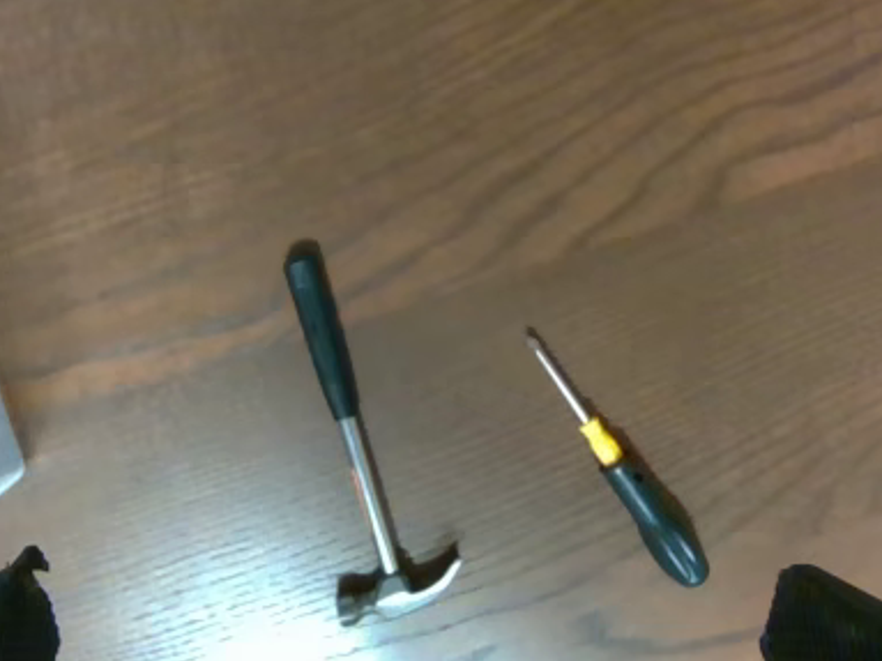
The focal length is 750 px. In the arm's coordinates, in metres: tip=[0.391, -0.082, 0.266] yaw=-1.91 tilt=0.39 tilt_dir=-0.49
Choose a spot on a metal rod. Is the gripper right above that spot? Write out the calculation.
Metal rod: at (355, 441)
Where the gripper would land: (371, 402)
Error right in the picture ≈ -0.008 m
Error up in the picture ≈ -0.019 m
Picture right, in the arm's axes = (cos(yaw), sin(yaw)) = (cos(-1.91), sin(-1.91)) = (-0.333, -0.943)
Picture up, in the arm's axes = (-sin(yaw), cos(yaw)) = (0.943, -0.333)
Move = error right × picture right + error up × picture up = -0.008 × (-0.333, -0.943) + (-0.019) × (0.943, -0.333) = (-0.015, 0.014) m
New position = tip + move = (0.391, -0.082) + (-0.015, 0.014) = (0.376, -0.068) m
Length of the move = √((-0.015)² + 0.014²) = 0.021 m
Lined up (within 0.02 m)? 0.021 ≥ 0.02, so no
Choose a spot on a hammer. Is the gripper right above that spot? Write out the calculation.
Hammer: at (392, 590)
Where the gripper would land: (371, 402)
Error right in the picture ≈ 0.011 m
Error up in the picture ≈ -0.094 m
Picture right, in the arm's axes = (cos(yaw), sin(yaw)) = (cos(-1.91), sin(-1.91)) = (-0.333, -0.943)
Picture up, in the arm's axes = (-sin(yaw), cos(yaw)) = (0.943, -0.333)
Move = error right × picture right + error up × picture up = 0.011 × (-0.333, -0.943) + (-0.094) × (0.943, -0.333) = (-0.092, 0.021) m
New position = tip + move = (0.391, -0.082) + (-0.092, 0.021) = (0.299, -0.061) m
Length of the move = √((-0.092)² + 0.021²) = 0.094 m
Lined up (within 0.02 m)? 0.094 ≥ 0.02, so no
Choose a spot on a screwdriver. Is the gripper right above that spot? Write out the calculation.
Screwdriver: at (668, 537)
Where the gripper would land: (371, 402)
Error right in the picture ≈ 0.147 m
Error up in the picture ≈ -0.066 m
Picture right, in the arm's axes = (cos(yaw), sin(yaw)) = (cos(-1.91), sin(-1.91)) = (-0.333, -0.943)
Picture up, in the arm's axes = (-sin(yaw), cos(yaw)) = (0.943, -0.333)
Move = error right × picture right + error up × picture up = 0.147 × (-0.333, -0.943) + (-0.066) × (0.943, -0.333) = (-0.111, -0.117) m
New position = tip + move = (0.391, -0.082) + (-0.111, -0.117) = (0.280, -0.199) m
Length of the move = √((-0.111)² + (-0.117)²) = 0.161 m
Lined up (within 0.02 m)? 0.161 ≥ 0.02, so no
